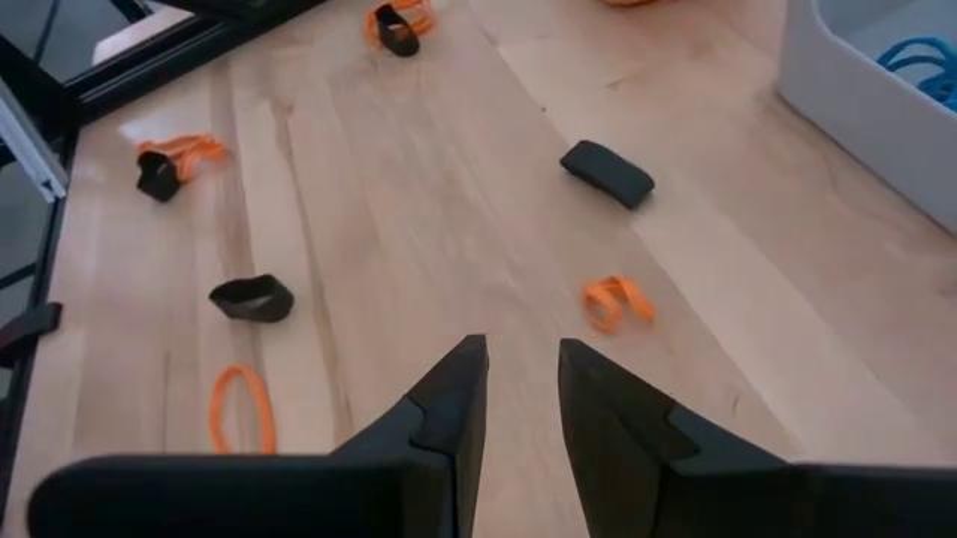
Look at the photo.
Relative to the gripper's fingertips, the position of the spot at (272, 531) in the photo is lower.
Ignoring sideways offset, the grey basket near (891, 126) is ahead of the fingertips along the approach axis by 14.1cm.
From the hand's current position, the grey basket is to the right.
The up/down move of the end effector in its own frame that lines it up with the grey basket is 4.0cm up.
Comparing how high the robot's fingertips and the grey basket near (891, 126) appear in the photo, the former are lower.
